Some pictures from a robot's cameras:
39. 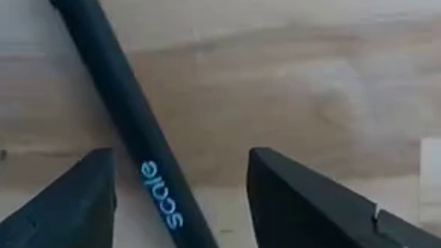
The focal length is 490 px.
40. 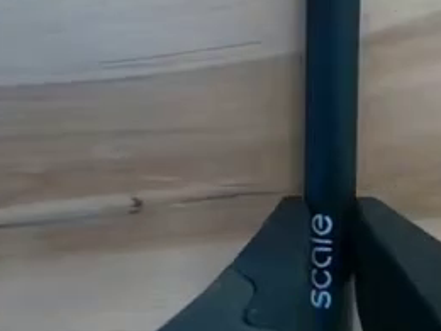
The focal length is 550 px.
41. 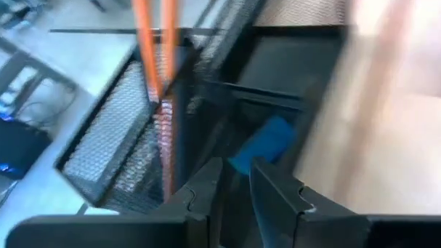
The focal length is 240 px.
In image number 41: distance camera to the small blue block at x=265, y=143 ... 7.2 inches.
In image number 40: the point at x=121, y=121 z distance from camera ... 4.3 inches.
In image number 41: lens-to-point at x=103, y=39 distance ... 101.5 inches.
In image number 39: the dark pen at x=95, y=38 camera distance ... 4.5 inches.
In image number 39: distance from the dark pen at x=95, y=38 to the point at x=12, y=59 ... 0.9 inches.
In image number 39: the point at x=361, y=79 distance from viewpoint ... 5.2 inches.
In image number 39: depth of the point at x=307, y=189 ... 3.4 inches.
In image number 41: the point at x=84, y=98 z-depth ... 90.5 inches.
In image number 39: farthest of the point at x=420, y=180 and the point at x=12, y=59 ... The point at x=420, y=180.
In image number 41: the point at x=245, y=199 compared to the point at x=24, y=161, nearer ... The point at x=245, y=199.
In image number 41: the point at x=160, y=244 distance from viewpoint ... 1.4 inches.
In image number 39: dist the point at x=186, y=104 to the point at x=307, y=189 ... 1.9 inches.
